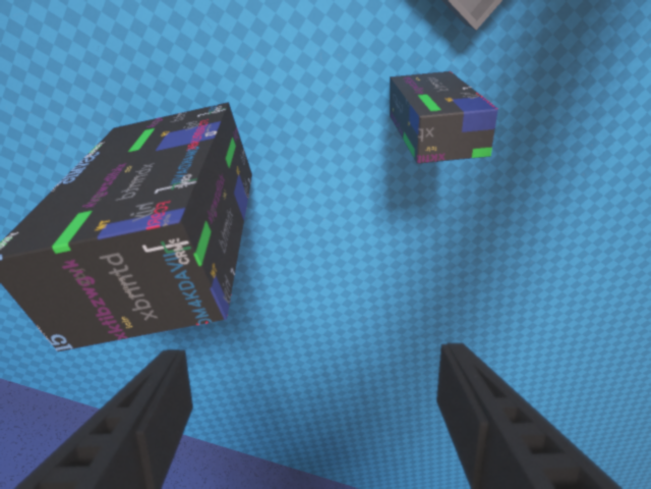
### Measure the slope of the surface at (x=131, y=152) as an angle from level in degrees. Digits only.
90

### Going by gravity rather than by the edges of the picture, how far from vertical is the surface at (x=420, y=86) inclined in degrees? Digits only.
0

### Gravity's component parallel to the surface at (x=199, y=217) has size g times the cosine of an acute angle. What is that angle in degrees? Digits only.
0

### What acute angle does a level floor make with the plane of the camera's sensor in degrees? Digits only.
35

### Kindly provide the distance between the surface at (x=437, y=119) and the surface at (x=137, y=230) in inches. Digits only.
6.4

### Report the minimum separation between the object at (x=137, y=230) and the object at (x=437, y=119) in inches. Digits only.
4.4

